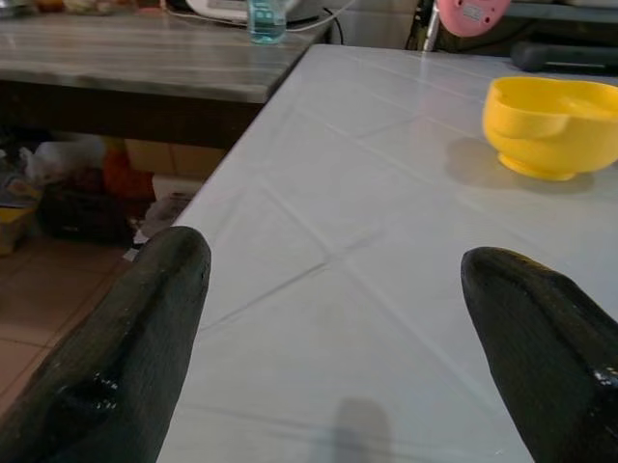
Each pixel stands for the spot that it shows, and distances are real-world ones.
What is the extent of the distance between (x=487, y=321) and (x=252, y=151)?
0.268 m

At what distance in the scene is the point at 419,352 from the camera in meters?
0.163

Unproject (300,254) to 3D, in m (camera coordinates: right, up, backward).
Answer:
(-0.006, -0.012, -0.214)

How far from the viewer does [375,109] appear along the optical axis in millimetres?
435

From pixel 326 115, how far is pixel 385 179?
150mm

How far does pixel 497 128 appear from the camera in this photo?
0.281 m

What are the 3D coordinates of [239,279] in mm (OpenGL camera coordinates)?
(-35, -24, -195)

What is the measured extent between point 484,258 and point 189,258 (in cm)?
6.8

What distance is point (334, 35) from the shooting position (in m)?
1.054

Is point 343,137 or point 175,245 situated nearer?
point 175,245

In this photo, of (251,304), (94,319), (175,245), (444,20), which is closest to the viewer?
(94,319)

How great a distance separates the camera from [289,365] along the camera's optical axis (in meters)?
0.155

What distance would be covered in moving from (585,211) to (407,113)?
0.710 feet

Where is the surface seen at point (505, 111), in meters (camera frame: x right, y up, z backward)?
(0.133, 0.082, -0.268)

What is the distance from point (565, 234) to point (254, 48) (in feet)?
1.915

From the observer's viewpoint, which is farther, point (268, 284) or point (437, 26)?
point (437, 26)

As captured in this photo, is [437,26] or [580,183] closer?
[580,183]

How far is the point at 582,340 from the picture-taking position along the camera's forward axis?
0.206 feet

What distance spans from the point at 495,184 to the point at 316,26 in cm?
72.6

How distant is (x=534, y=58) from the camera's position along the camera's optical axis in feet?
2.002

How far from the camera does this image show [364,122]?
0.400 m

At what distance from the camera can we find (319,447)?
0.129 meters

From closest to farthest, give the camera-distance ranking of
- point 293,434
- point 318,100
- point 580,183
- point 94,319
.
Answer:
1. point 94,319
2. point 293,434
3. point 580,183
4. point 318,100
